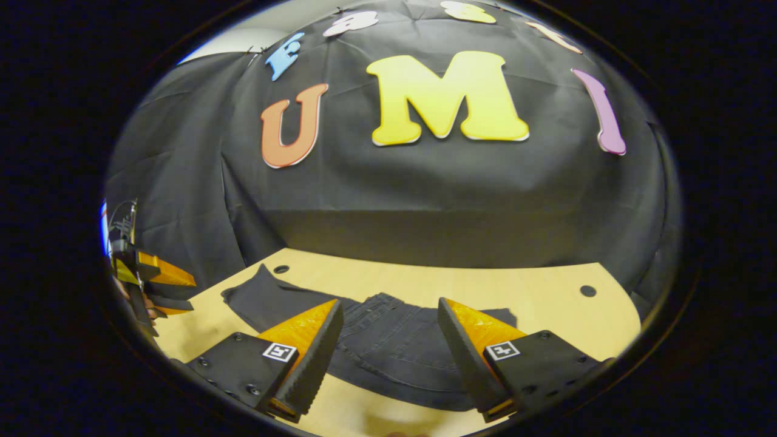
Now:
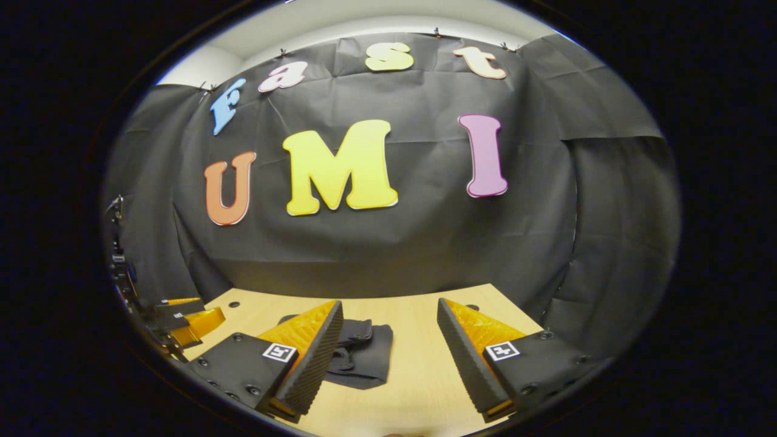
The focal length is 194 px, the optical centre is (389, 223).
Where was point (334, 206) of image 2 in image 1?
[442, 133]
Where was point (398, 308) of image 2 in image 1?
[507, 283]
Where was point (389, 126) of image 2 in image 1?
[502, 59]
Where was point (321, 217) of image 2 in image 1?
[422, 149]
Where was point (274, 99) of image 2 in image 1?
[345, 38]
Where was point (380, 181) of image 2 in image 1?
[506, 109]
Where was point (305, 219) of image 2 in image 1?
[397, 151]
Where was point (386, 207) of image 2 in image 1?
[515, 142]
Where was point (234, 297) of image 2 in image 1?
[284, 259]
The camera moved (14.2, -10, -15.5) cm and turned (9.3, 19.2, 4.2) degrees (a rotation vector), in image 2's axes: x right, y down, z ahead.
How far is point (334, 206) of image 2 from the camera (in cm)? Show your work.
Match in image 1: (442, 133)
Lens distortion: too large to triangulate
Depth by eye ≈ 57.8 cm
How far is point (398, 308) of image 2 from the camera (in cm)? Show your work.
Match in image 1: (507, 283)
Lens distortion: too large to triangulate
Depth by eye ≈ 59.7 cm
